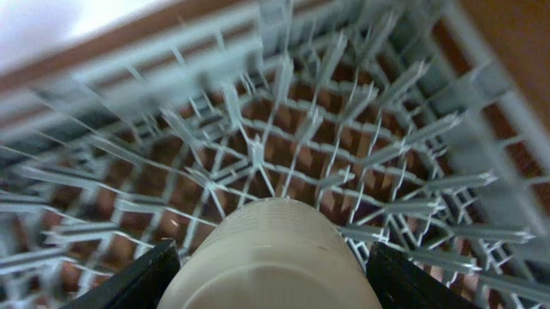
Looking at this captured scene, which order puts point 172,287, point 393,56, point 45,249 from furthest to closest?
1. point 393,56
2. point 45,249
3. point 172,287

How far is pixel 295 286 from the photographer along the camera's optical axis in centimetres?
6.2

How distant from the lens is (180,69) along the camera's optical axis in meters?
0.266

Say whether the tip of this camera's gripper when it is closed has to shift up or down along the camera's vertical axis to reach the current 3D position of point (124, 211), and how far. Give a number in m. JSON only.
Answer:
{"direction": "down", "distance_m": 0.025}

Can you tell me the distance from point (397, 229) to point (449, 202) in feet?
0.231

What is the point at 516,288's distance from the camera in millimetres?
251

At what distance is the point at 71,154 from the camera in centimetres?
28.7

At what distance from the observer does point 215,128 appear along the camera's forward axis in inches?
12.02

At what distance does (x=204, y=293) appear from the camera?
0.064 metres

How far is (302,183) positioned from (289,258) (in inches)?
9.35

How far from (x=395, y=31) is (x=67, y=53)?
338 millimetres

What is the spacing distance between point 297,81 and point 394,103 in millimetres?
117

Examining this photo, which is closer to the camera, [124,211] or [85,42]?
[85,42]

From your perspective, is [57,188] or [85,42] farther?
[57,188]

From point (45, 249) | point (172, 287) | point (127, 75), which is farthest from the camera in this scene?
point (45, 249)

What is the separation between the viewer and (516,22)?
0.260 m

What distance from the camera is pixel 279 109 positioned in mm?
316

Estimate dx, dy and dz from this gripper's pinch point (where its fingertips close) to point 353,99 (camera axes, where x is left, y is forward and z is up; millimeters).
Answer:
(-78, 173, 86)

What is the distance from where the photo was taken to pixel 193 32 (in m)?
0.237

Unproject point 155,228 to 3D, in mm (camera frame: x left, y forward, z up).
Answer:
(118, 282, -77)

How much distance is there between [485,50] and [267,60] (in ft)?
0.695

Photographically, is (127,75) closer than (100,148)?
Yes

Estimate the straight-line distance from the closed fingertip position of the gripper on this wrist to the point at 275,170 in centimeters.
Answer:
20.5

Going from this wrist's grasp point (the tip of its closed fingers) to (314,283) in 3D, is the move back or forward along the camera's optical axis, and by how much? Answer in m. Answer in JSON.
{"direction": "back", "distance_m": 0.033}

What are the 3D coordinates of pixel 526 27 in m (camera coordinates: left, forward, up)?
(-0.238, 0.260, 0.118)

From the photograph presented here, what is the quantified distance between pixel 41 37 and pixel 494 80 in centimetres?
46.3

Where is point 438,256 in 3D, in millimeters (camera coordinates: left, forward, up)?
(-150, 250, -93)
